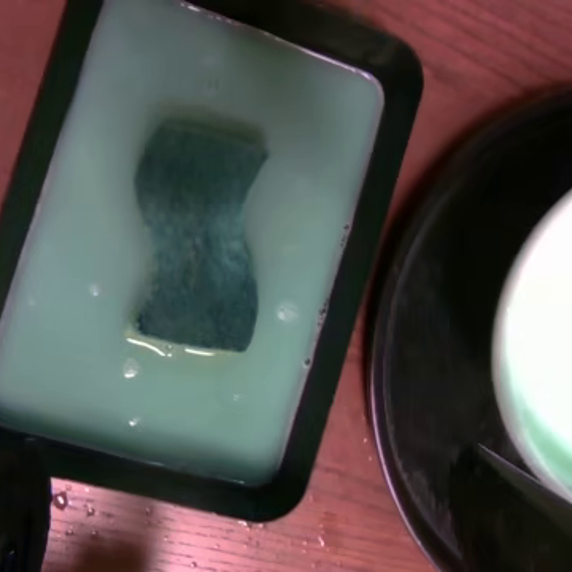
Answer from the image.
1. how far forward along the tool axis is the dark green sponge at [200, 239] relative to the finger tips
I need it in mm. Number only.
194
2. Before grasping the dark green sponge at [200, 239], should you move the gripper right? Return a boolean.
false
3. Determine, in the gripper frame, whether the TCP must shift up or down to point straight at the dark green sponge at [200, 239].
down
